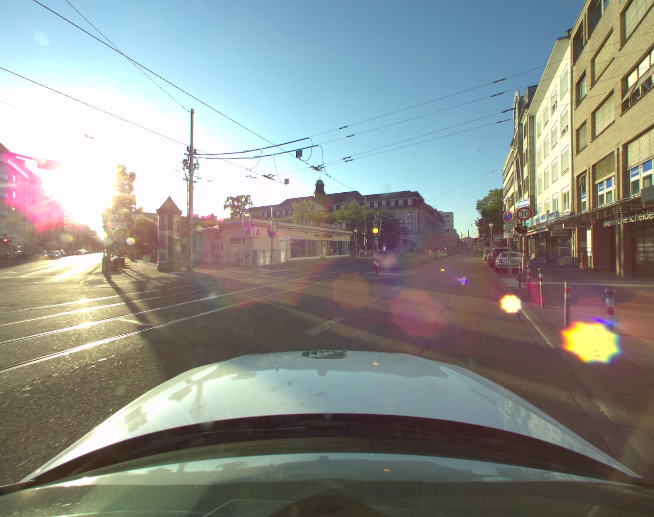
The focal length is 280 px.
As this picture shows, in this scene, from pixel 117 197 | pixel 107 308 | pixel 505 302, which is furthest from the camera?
pixel 117 197

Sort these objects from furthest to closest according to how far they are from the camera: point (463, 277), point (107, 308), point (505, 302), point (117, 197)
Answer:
point (117, 197), point (463, 277), point (505, 302), point (107, 308)

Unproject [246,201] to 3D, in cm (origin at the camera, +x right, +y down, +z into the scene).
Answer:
(-1305, -915, 4373)

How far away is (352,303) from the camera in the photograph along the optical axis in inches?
288

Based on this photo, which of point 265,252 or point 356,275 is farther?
point 265,252

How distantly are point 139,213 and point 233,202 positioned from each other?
1907 centimetres

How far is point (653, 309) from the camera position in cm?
623

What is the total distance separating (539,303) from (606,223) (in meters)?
12.6

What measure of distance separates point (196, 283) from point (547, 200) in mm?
32355

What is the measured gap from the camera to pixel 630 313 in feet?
19.6

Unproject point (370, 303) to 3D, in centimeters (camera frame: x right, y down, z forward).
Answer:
(112, 114, 725)

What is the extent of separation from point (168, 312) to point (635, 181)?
20012mm

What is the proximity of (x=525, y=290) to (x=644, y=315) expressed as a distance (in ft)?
13.0

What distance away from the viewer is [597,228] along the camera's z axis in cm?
1674

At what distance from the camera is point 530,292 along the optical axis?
361 inches

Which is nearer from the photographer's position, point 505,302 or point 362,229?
point 505,302

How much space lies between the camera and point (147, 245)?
48.8 metres

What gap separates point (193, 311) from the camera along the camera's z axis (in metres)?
6.32

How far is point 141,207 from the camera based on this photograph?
2267 cm

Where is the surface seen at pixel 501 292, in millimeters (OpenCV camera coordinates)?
(5699, 1097, 9223)

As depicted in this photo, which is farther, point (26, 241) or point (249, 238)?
point (26, 241)

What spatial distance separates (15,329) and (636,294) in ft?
48.4

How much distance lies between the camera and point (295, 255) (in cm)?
3161
